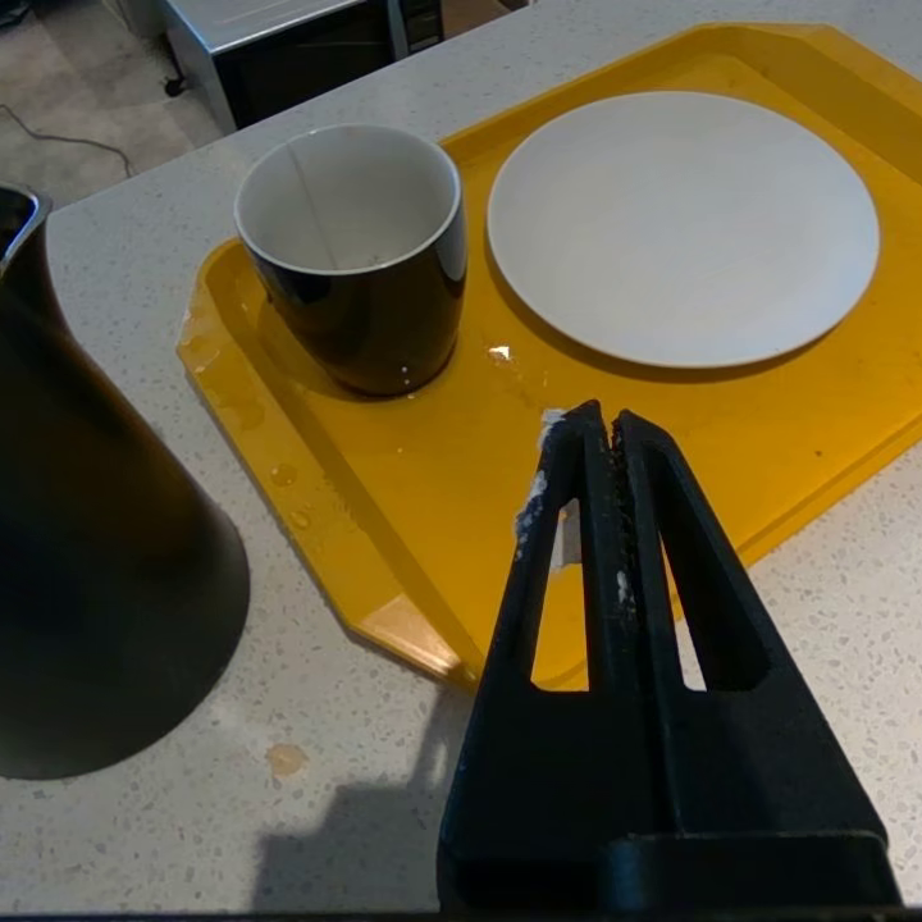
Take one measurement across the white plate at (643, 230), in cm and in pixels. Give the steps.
True size ≈ 20.6 cm
Edges: (487, 230), (880, 230)
Size in pixels = 880 − 487 = 393 px
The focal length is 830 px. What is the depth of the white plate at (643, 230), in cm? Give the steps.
Distance = focal length × true size / size in pixels = 830 × 20.6 / 393 = 43.5 cm
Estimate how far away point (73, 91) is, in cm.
195.7
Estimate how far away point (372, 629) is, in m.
0.32
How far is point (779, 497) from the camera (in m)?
0.37
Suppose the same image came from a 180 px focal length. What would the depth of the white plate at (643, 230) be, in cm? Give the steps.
Distance = focal length × true size / size in pixels = 180 × 20.6 / 393 = 9.4 cm
